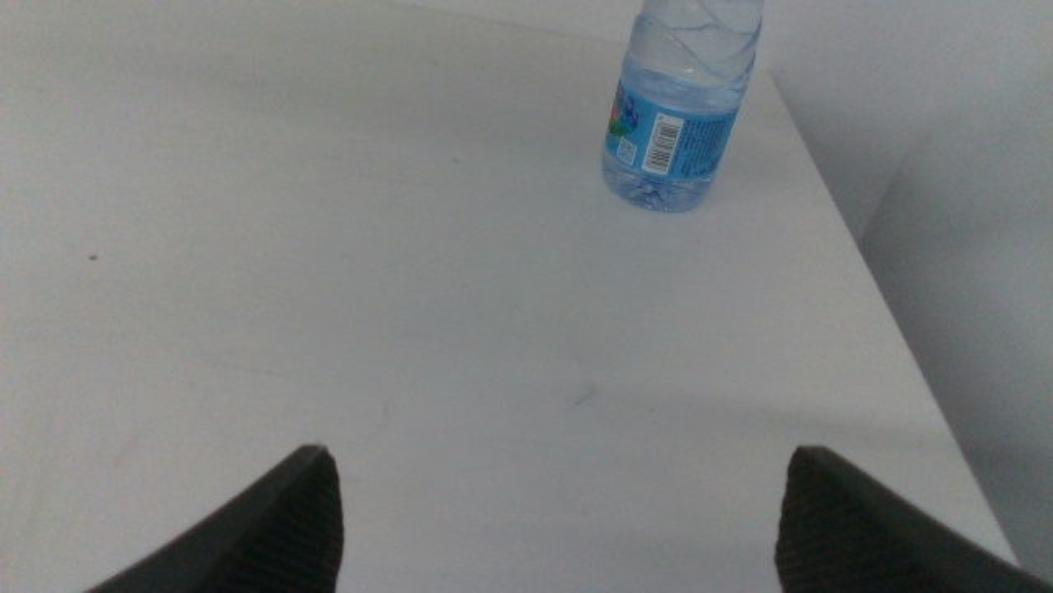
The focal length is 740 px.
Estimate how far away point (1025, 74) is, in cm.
52.0
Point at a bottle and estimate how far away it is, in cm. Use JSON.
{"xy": [693, 43], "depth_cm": 37.4}
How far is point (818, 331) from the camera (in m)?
0.354
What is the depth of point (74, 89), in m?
0.420
